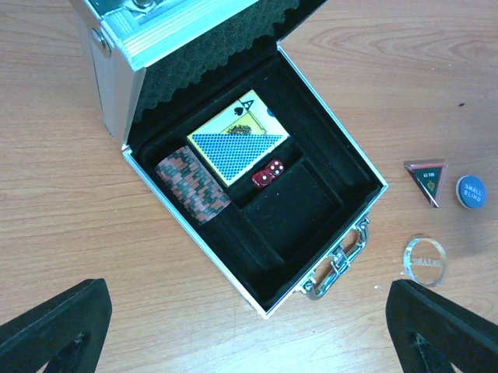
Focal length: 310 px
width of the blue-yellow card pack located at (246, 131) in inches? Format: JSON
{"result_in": 2.5}

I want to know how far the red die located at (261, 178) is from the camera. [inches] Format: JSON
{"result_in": 12.6}

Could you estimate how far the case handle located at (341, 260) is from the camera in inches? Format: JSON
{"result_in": 13.2}

